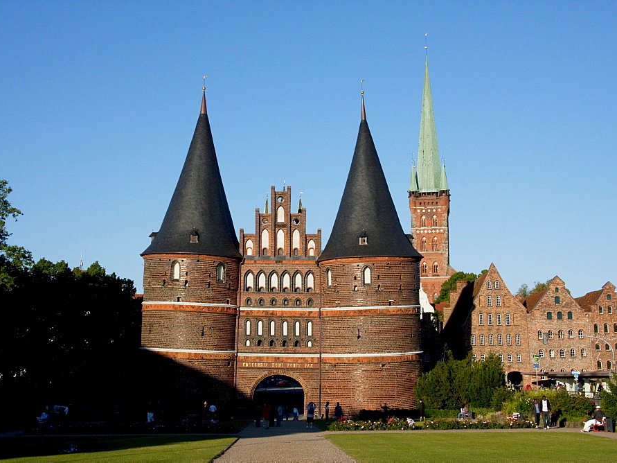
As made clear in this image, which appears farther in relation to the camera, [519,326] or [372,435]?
[519,326]

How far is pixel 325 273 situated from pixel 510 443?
18189 millimetres

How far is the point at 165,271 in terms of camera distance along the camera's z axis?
1614 inches

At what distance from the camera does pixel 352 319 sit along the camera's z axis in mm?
41138

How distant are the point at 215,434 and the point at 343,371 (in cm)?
1044

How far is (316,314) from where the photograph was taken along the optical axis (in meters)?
42.6

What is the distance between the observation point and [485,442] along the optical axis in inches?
1072

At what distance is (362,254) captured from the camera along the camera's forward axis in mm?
41110

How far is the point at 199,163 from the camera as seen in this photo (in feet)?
141

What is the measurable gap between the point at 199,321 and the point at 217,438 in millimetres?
11451

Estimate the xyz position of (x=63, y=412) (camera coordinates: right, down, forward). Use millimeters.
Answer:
(-12005, 8869, 36251)

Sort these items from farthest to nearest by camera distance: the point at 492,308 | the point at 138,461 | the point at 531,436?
the point at 492,308
the point at 531,436
the point at 138,461

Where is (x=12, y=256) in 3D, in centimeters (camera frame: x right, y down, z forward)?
(-1532, 131, 3833)

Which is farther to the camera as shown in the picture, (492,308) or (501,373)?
(492,308)

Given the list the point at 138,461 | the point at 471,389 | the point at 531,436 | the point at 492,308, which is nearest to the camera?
the point at 138,461

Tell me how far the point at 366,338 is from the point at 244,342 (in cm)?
698

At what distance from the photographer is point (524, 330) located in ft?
212

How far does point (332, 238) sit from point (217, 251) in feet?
22.3

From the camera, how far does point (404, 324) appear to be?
4112cm

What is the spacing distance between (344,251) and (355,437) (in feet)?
44.7

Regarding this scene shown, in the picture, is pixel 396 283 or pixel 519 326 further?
pixel 519 326

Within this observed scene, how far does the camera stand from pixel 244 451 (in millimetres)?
25379

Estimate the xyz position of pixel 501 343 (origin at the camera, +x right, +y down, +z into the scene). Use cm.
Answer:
(1677, 971, 6446)
